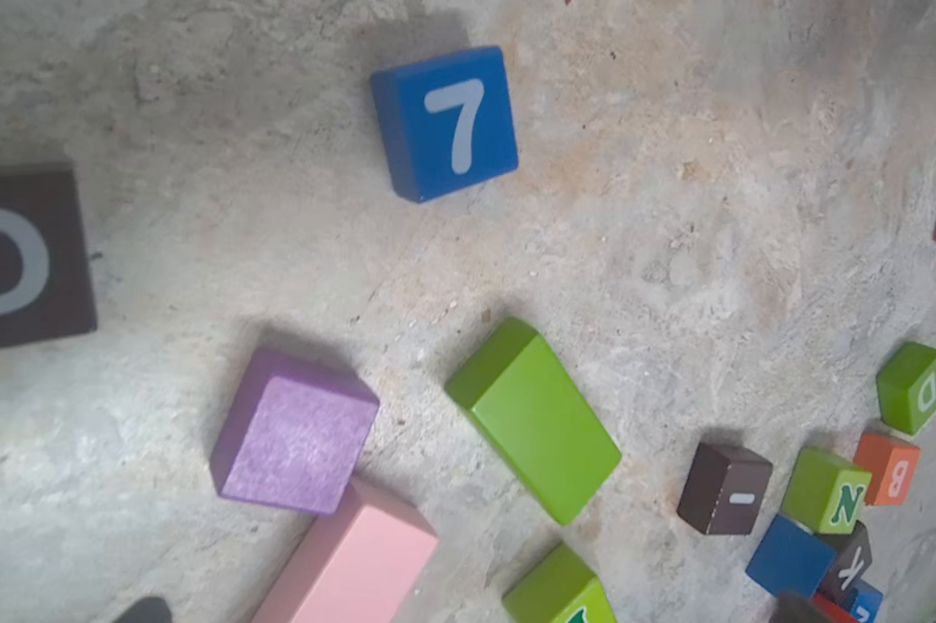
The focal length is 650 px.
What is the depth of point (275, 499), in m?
0.149
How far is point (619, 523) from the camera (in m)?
0.236
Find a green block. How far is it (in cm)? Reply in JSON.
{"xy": [513, 386], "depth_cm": 17.7}
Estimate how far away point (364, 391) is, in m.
0.159
